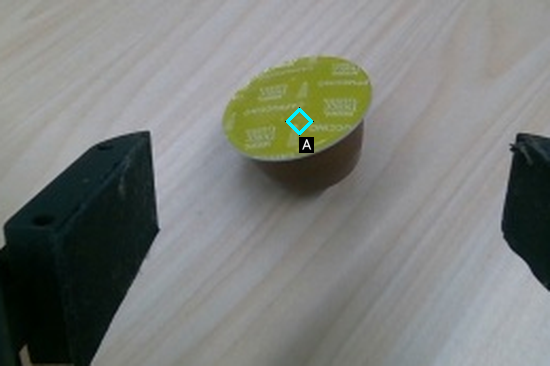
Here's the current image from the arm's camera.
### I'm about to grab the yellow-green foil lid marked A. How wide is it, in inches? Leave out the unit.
2.1

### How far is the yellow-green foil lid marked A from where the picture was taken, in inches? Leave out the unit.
6.1

